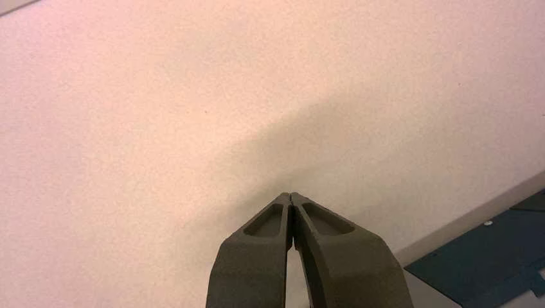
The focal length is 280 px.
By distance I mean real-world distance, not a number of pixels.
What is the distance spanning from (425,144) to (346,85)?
89 mm

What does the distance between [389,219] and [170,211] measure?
0.634ft

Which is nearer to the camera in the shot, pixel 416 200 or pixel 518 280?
pixel 518 280

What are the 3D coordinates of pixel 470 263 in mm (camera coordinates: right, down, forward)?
(134, 72, 185)

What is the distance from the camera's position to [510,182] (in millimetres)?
239

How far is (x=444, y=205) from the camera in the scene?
23.9cm

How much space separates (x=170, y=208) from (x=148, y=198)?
0.076 ft

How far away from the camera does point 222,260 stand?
75 mm

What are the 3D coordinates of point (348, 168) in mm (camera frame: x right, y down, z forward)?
(68, 11, 248)

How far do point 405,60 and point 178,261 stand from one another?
277mm

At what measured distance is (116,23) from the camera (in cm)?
27.9

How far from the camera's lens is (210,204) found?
249mm

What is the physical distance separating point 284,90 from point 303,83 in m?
0.020

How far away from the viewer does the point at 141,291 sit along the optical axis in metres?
0.242

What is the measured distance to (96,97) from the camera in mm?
269

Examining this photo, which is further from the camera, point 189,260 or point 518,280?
point 189,260

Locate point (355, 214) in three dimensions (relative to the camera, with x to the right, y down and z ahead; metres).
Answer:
(0.073, 0.051, 0.242)

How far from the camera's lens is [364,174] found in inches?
9.69

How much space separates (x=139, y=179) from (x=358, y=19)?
257 mm

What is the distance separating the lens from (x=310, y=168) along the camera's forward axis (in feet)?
0.818
